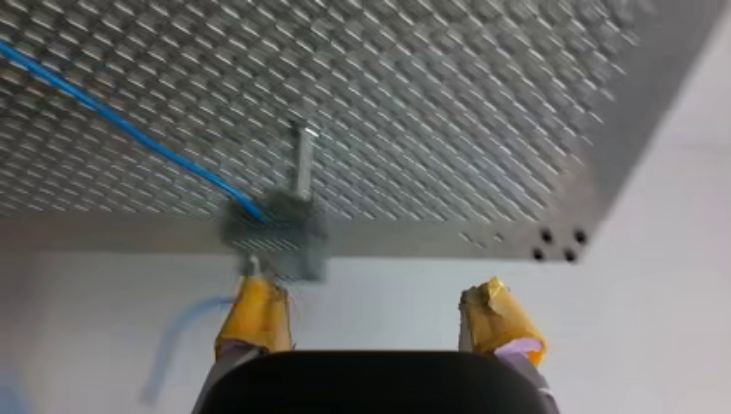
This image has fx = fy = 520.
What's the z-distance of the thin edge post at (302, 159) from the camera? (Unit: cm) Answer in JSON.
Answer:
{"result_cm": 37.8}
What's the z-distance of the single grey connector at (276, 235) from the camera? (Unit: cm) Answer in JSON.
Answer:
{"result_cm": 26.6}
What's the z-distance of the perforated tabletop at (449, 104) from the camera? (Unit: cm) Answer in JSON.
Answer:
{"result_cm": 35.1}
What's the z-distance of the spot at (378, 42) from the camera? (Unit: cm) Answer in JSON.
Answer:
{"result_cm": 31.4}
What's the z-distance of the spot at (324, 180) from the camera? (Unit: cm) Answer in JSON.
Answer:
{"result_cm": 41.2}
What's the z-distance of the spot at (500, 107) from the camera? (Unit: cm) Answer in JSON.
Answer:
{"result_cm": 35.4}
